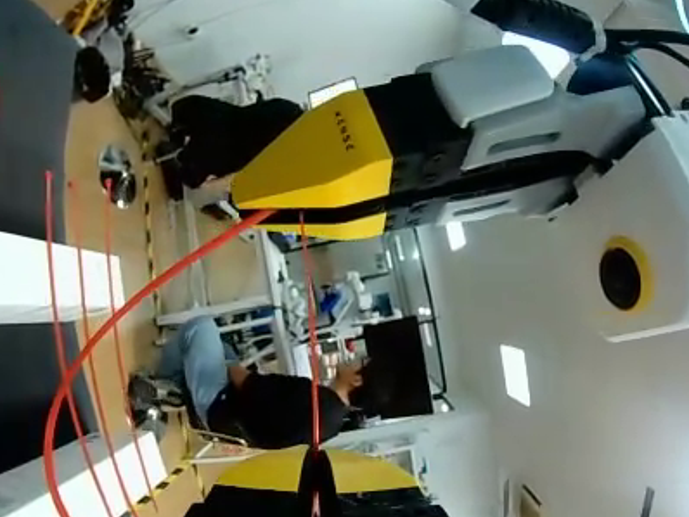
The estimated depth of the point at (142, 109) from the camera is 208.8cm.
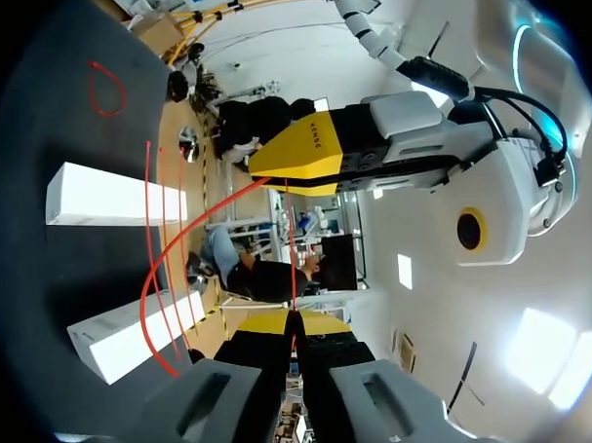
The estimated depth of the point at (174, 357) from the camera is 35.1cm.
